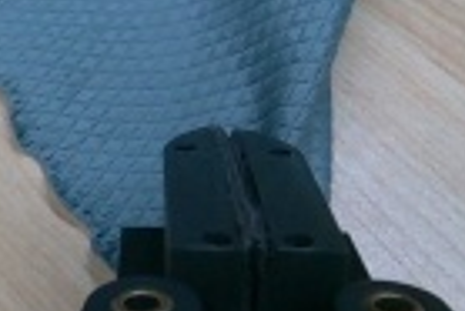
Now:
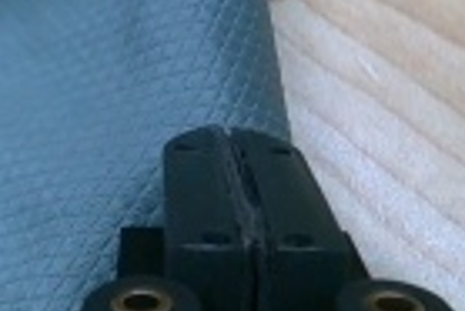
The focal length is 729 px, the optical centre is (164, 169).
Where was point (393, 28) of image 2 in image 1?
out of view
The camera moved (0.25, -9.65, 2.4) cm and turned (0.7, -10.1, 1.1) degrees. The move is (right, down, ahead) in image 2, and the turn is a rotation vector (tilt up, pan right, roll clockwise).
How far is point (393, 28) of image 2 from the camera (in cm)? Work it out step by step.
In image 1: out of view, so can't triangulate
Estimated depth ~ 15.7 cm
